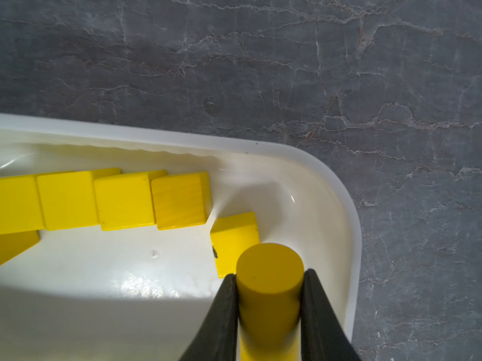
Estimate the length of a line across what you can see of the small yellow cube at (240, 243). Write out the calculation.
Actual size ≈ 3.0 cm
Edges: (213, 249), (259, 240)
Size in pixels = √((259 - 213)² + (249 - 240)²) = 47 px
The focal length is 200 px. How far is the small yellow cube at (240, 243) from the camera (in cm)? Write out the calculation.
Depth = focal length · actual size / size in pixels = 200 · 3.0 / 47 = 12.8 cm
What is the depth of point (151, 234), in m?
0.153
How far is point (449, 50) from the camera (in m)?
0.173
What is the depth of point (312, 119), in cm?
16.2
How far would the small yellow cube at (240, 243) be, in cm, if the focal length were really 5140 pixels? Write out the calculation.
Depth = focal length · actual size / size in pixels = 5140 · 3.0 / 47 = 328.1 cm
